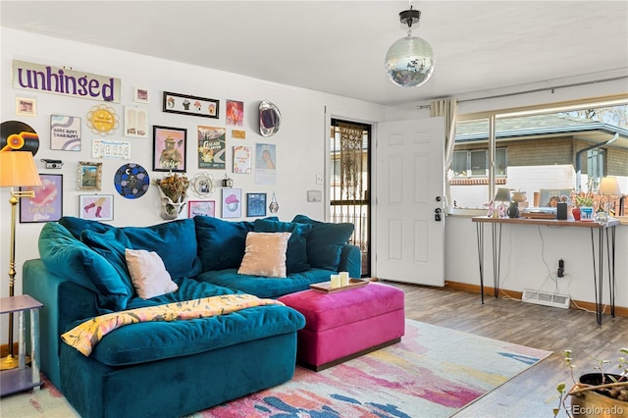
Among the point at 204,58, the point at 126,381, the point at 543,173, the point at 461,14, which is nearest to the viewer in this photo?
the point at 126,381

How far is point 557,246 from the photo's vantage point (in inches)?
194

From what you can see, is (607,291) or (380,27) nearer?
(380,27)

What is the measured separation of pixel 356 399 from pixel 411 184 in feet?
12.0

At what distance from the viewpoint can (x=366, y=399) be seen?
103 inches

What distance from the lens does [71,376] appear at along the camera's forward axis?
241 cm

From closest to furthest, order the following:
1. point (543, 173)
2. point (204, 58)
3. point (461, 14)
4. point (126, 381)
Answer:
point (126, 381) → point (461, 14) → point (204, 58) → point (543, 173)

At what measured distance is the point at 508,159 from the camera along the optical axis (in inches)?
213

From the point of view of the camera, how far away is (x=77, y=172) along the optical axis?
364 cm

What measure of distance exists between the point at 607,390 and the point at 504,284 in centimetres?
452

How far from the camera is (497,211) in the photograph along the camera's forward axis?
5082 mm

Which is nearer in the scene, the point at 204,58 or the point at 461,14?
the point at 461,14

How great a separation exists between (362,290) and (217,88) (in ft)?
8.10

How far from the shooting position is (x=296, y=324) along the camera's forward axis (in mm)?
2811

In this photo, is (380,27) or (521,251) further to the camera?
(521,251)

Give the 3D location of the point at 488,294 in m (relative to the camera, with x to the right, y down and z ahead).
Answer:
(2.04, 1.01, 5.43)

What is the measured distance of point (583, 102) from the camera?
4.81 m

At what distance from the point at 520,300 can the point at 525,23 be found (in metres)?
3.08

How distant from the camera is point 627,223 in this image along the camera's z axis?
4.46 metres

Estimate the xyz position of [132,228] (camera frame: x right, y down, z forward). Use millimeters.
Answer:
(-1414, 149, 3615)

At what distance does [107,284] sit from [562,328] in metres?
3.70

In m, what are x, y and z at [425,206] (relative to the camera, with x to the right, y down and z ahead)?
(1.37, -0.03, 5.71)

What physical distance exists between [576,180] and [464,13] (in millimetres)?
2752
